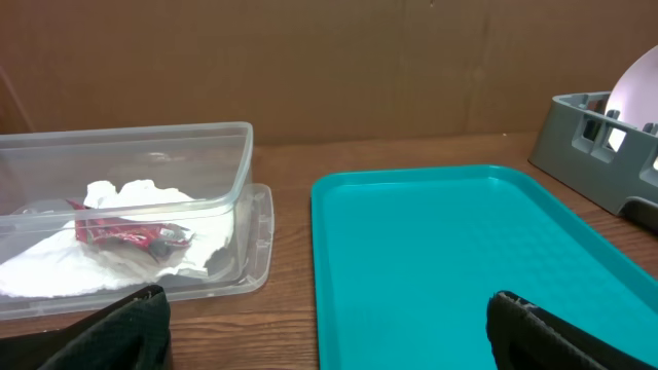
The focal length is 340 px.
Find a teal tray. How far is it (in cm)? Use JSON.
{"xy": [435, 236], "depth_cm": 37.4}
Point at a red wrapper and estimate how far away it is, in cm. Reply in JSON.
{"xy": [158, 239], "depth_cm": 27.8}
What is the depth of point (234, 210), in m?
0.272
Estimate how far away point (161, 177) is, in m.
0.433
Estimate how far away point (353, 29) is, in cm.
52.8
